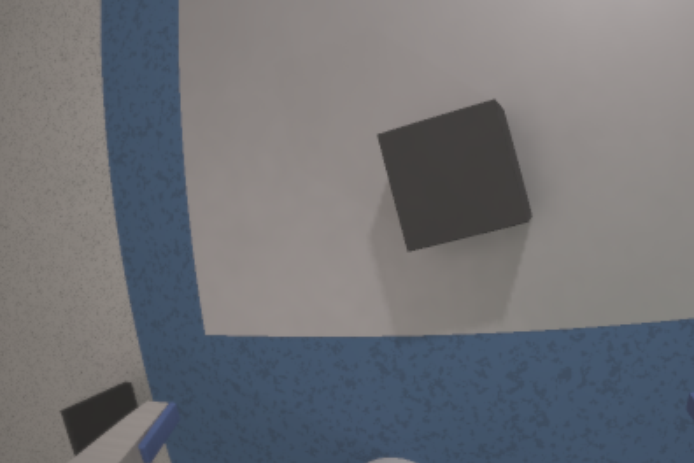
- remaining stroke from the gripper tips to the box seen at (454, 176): 217 mm
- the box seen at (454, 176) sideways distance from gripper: 15 mm to the right
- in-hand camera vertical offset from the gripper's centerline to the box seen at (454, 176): 12 mm up
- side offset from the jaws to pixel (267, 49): 123 mm to the left
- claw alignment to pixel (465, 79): 25 mm to the right; 67 mm up
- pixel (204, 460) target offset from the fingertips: 206 mm to the left; 259 mm down; 280 mm forward
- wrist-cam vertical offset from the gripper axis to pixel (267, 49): 94 mm up
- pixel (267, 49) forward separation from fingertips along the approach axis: 319 mm
